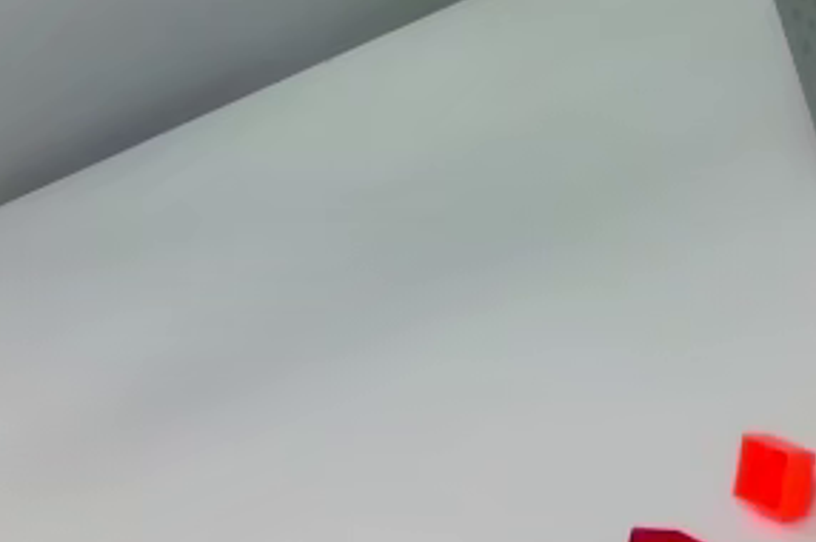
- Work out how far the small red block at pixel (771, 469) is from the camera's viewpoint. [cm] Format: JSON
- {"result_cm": 42.1}
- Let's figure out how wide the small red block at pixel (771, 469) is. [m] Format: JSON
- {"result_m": 0.019}
